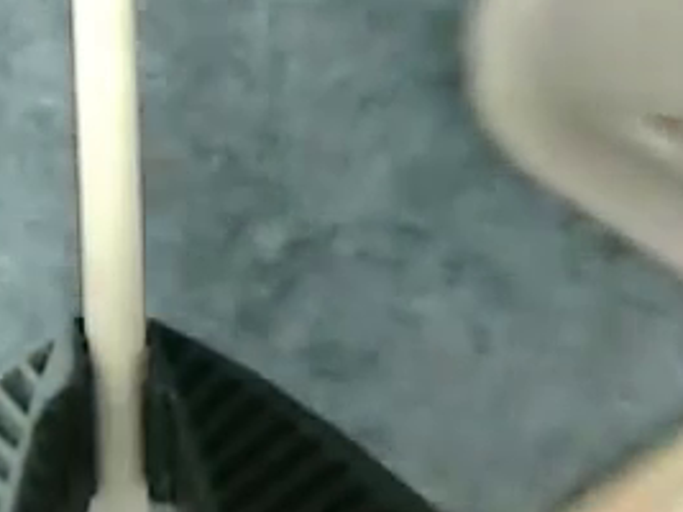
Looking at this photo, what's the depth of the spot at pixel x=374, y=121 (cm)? Its depth is about 14.4 cm.
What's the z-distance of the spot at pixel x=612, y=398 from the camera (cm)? 16.3 cm or so.
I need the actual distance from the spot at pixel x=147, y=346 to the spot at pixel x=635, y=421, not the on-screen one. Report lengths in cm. Estimated: 7.3 cm.
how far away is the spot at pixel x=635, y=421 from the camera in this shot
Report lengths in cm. It's 16.5 cm away.
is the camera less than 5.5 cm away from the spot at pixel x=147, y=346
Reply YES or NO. NO
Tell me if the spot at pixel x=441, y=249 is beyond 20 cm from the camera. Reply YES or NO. NO
